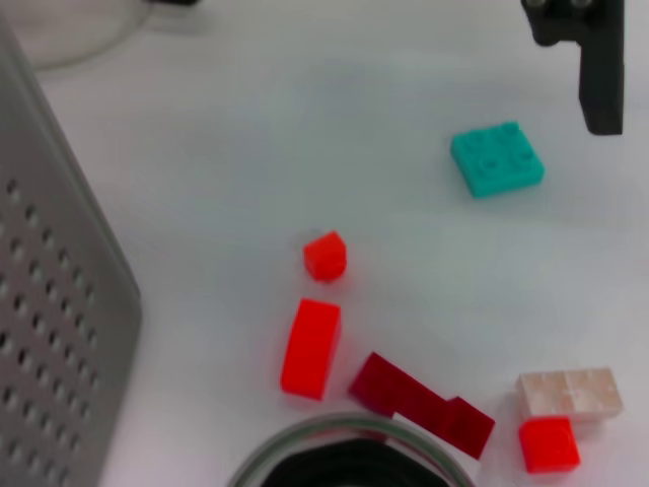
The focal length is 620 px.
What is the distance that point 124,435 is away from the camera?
228mm

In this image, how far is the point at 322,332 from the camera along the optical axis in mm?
228

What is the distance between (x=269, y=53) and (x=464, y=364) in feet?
0.67

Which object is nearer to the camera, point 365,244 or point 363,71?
point 365,244

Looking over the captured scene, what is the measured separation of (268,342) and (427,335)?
0.06 metres

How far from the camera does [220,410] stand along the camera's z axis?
23.1 centimetres

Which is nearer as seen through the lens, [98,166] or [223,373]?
[223,373]

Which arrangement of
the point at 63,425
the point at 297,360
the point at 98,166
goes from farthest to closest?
1. the point at 98,166
2. the point at 297,360
3. the point at 63,425

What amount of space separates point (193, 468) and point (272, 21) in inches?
9.85

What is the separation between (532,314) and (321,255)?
86 mm

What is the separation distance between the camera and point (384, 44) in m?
0.34

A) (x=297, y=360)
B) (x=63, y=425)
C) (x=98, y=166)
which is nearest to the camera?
(x=63, y=425)

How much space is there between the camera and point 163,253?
10.75 inches

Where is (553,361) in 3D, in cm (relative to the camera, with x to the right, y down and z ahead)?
(8.8, 4.3, 23.4)

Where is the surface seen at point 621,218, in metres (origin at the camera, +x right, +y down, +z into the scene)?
(0.129, -0.012, 0.267)

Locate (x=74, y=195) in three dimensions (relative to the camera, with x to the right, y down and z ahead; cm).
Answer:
(-7.1, -1.5, 18.0)

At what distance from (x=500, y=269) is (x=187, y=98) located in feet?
0.60

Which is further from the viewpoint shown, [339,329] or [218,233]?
[218,233]

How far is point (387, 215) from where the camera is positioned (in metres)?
0.28

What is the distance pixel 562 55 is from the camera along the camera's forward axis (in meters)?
0.33

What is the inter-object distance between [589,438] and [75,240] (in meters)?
0.18

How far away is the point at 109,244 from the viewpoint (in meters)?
0.21

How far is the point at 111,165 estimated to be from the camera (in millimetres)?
303
